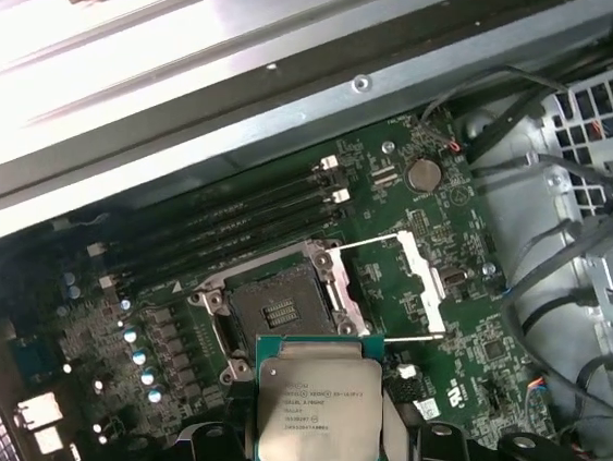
Comparing the cpu located at x=319, y=419 and the socket located at x=280, y=311, the smaller distance from the camera belongs to the cpu.
